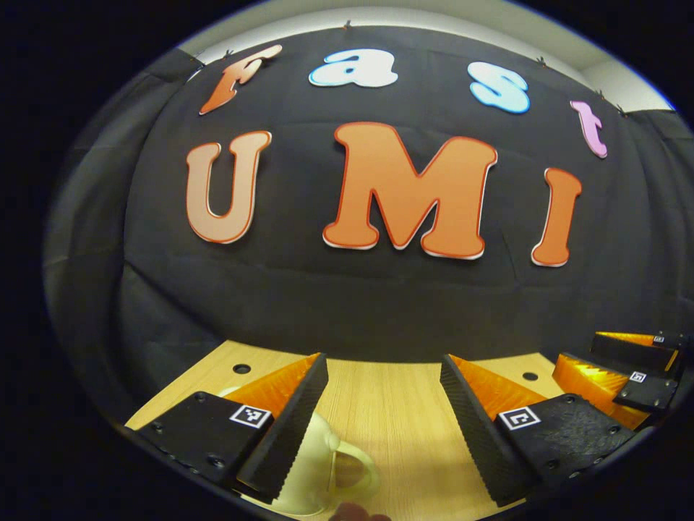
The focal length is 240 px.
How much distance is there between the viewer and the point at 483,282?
459 millimetres

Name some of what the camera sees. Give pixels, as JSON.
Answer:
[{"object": "cream suitcase", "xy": [311, 463]}, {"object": "wooden table", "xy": [387, 412]}]

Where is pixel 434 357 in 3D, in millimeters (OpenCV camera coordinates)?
(224, 295, 536)

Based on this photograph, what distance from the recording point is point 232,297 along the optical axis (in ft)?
1.844

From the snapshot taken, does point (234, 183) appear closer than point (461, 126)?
No

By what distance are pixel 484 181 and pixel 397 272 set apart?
29.4 cm

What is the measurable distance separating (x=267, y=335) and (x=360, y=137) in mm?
588

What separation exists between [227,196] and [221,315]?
369 mm

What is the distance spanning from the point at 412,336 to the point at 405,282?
16.5 cm

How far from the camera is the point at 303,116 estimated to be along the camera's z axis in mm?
435

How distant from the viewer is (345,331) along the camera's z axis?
1.784ft

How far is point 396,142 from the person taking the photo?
41.0 cm

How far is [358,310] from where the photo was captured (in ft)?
1.722

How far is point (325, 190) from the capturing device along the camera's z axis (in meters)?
0.459

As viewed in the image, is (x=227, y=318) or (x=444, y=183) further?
(x=227, y=318)

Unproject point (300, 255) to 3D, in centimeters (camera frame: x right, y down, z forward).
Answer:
(-10.3, -1.4, 50.2)

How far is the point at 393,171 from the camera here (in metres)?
0.423
